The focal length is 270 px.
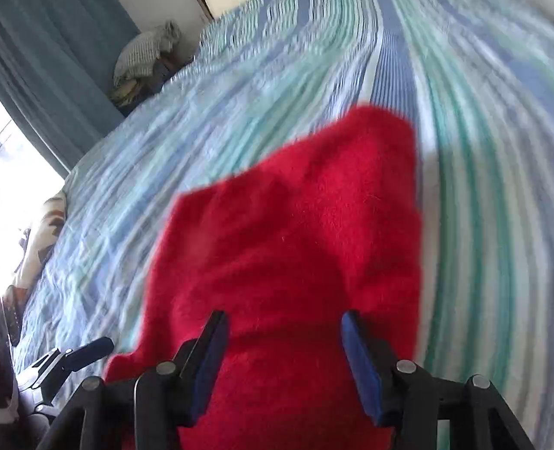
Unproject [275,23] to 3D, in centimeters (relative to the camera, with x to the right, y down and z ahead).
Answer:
(-0.9, -84.8, 87.9)

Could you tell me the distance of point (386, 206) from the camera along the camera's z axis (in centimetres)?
14.9

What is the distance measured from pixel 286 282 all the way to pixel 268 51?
2.529 feet

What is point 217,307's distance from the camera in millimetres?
160

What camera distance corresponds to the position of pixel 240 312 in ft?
0.50

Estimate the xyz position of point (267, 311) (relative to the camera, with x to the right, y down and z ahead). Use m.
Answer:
(-0.005, 0.050, 0.147)

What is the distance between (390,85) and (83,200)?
71.8 centimetres

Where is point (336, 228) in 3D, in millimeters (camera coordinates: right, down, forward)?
(36, 2, 161)

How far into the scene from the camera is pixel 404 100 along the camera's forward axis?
248mm

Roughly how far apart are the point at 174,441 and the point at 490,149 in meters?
0.27

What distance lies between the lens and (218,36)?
3.809ft

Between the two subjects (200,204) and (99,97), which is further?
(99,97)

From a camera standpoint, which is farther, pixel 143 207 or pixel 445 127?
pixel 143 207

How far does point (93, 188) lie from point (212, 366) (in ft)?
2.27

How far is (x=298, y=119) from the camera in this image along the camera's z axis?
311 mm

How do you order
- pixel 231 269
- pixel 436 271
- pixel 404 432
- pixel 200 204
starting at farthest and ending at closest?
1. pixel 200 204
2. pixel 231 269
3. pixel 436 271
4. pixel 404 432

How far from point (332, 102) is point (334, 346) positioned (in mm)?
288

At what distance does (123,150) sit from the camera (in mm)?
657

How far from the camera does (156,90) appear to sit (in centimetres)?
177.9

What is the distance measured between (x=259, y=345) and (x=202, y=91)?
0.71 m

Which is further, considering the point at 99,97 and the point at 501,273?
the point at 99,97

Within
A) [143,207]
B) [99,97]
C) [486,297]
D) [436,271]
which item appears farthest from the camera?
[99,97]

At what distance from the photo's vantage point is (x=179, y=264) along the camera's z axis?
200 mm
